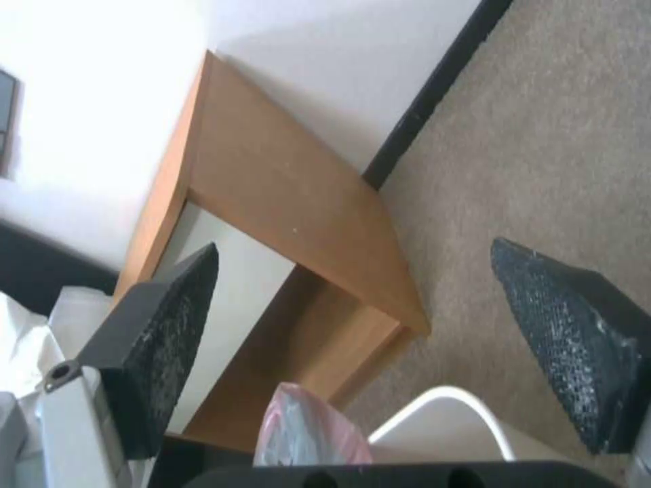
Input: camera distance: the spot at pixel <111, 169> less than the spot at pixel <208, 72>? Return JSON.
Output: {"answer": false}
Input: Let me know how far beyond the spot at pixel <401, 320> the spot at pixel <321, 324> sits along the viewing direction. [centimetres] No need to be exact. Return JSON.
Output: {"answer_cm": 18}
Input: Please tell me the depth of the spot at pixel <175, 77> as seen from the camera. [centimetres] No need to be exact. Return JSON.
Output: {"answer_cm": 60}
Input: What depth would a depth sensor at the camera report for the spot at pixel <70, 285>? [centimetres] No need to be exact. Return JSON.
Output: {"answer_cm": 73}
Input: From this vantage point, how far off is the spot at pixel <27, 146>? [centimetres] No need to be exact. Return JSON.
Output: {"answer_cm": 61}
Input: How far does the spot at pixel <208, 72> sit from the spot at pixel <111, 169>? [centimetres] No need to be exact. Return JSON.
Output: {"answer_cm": 29}
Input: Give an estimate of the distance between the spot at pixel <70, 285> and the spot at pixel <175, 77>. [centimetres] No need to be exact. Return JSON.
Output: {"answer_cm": 44}
